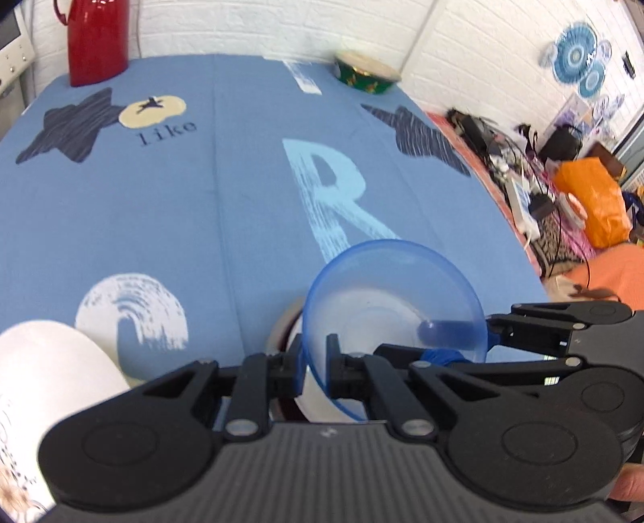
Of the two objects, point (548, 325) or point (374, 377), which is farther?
point (548, 325)

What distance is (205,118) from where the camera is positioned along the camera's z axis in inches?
13.99

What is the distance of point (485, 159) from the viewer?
0.744 m

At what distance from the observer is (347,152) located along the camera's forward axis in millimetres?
399

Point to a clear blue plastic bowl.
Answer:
(392, 305)

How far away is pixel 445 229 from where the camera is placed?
37.3 cm

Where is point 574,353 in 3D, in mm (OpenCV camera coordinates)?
(100, 35, 91)

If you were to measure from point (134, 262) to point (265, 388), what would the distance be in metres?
0.213

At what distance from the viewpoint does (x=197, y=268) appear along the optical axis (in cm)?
23.8

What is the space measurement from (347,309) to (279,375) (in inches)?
3.47

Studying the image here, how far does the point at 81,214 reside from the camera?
0.726ft

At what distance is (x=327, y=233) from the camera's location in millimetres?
303

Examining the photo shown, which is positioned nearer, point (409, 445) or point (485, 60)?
point (409, 445)

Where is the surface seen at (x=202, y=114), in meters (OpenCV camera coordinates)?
(-0.186, -0.218, 0.359)

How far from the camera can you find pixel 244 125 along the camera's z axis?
1.207 feet

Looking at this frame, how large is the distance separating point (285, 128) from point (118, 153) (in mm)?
233

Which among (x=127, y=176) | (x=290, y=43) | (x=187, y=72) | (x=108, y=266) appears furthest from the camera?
(x=290, y=43)

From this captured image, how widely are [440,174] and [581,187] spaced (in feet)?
2.894
